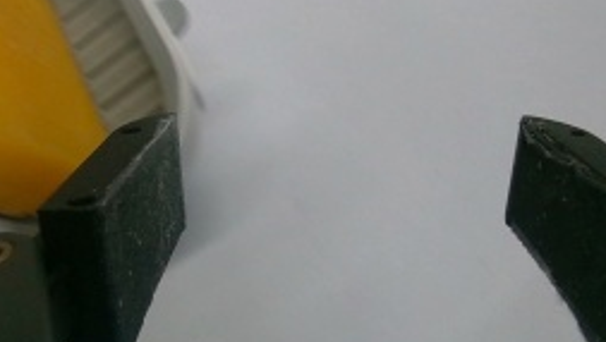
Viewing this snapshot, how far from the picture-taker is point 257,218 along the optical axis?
0.221 metres

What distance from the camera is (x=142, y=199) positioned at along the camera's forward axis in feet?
0.299

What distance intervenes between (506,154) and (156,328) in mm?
177

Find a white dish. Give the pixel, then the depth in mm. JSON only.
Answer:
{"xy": [130, 20], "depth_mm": 215}

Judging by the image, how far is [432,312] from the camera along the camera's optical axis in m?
0.210

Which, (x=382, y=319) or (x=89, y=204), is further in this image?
(x=382, y=319)

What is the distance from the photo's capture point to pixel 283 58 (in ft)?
0.873

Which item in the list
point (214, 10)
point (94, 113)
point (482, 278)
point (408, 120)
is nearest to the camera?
point (94, 113)

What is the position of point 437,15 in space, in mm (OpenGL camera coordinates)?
(77, 89, -295)

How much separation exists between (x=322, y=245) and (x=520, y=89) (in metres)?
0.142

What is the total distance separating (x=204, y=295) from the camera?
203 mm

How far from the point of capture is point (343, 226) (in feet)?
0.735

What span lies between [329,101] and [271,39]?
0.048 meters

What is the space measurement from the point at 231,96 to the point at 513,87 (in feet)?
0.489

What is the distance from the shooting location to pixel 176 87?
0.649ft

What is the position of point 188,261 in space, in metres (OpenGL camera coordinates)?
(-0.046, -0.036, -0.209)

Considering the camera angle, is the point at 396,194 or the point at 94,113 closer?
the point at 94,113

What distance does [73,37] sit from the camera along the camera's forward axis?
0.709 ft
